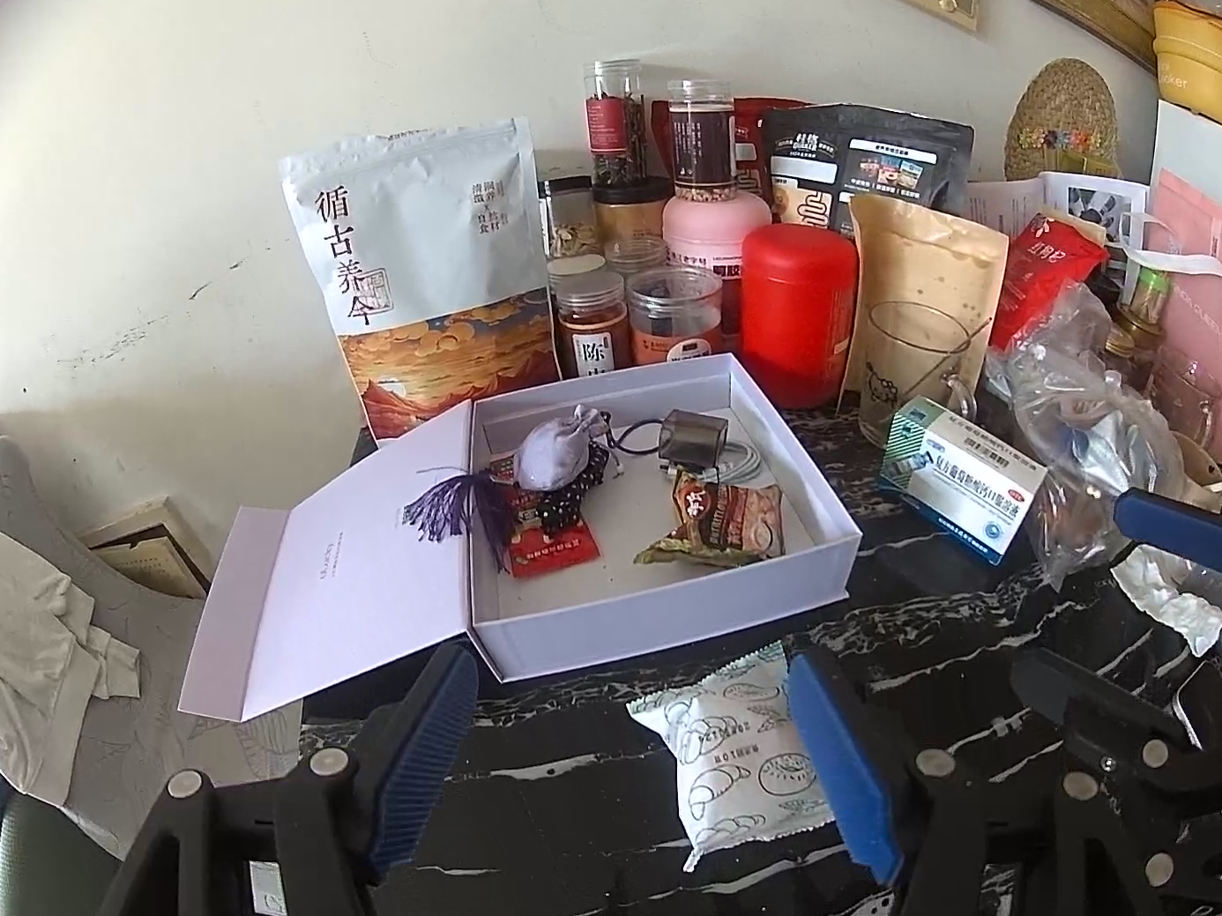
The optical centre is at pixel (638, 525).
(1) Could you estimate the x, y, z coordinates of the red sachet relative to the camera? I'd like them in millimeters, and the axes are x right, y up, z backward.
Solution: -54, -31, -370
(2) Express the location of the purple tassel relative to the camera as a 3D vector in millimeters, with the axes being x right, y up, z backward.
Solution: -118, -4, -332
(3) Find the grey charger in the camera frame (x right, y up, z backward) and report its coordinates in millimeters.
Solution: 40, 44, -387
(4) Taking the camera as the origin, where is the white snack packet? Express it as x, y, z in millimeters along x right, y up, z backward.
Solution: 46, -117, -224
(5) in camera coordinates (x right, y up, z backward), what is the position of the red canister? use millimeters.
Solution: 132, 155, -411
